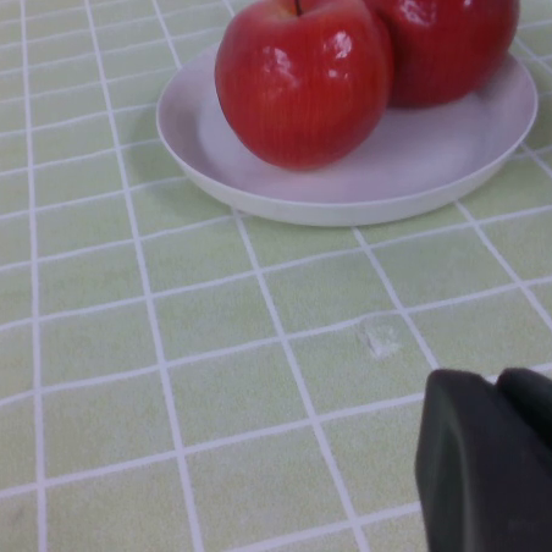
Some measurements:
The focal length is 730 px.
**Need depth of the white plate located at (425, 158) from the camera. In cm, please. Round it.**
Approximately 35 centimetres.

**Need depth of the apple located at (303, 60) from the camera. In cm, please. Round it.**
Approximately 30 centimetres.

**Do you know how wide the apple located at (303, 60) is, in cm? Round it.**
Approximately 8 centimetres.

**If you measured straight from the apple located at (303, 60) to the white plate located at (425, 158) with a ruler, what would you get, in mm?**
Approximately 89 millimetres.

